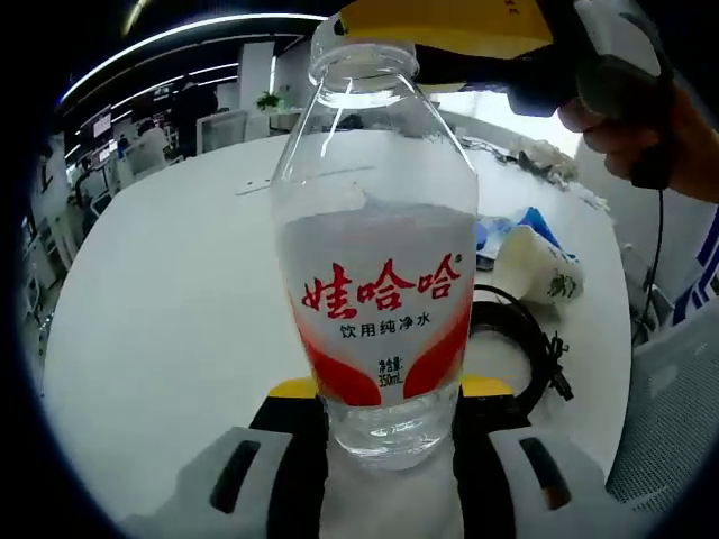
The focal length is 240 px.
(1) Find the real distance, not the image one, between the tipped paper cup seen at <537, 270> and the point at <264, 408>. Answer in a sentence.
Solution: In the real scene, the tipped paper cup seen at <537, 270> and the point at <264, 408> are separated by 20.7 cm, point to point.
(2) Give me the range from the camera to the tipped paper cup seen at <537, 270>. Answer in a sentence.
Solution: The picture puts the tipped paper cup seen at <537, 270> at a depth of 16.8 cm.
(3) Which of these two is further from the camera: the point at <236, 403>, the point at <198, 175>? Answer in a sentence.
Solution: Between the point at <236, 403> and the point at <198, 175>, the more distant from the lens is the point at <198, 175>.
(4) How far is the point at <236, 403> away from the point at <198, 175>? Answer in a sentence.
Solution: The actual distance between the point at <236, 403> and the point at <198, 175> is close to 57.0 cm.
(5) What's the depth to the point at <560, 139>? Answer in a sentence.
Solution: The range from the camera to the point at <560, 139> is 144.5 cm.
